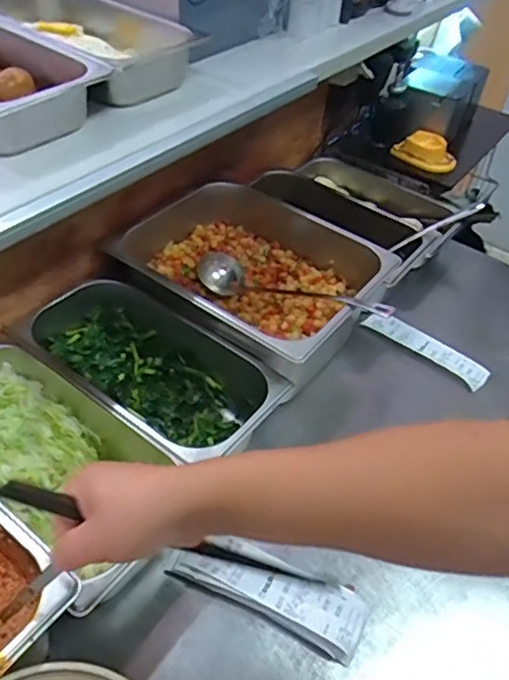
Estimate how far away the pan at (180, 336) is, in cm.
73.7
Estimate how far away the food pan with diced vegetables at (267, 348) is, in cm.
84.0
